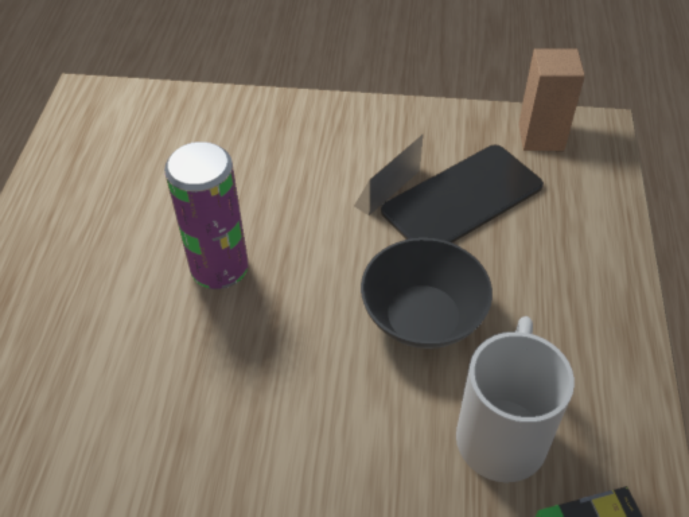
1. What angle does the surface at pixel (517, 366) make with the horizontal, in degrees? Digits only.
90
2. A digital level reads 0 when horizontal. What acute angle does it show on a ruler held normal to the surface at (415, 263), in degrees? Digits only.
33
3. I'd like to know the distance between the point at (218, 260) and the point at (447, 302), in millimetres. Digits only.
200
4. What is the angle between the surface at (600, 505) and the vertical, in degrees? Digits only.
90
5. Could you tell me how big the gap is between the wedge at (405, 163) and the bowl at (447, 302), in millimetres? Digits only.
71
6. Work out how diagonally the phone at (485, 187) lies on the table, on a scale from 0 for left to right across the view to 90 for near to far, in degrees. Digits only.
36
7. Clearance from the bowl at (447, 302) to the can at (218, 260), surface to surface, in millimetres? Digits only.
108
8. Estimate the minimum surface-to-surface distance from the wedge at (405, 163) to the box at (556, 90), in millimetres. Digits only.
110
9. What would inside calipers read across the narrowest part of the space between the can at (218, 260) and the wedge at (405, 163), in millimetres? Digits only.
117
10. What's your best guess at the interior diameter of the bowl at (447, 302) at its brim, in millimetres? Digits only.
104
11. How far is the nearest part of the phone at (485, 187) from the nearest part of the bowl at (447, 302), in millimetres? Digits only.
25
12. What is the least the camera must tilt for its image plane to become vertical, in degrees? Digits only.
51
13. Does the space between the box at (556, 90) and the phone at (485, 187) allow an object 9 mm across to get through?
Yes
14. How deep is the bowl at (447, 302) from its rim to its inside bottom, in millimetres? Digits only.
37
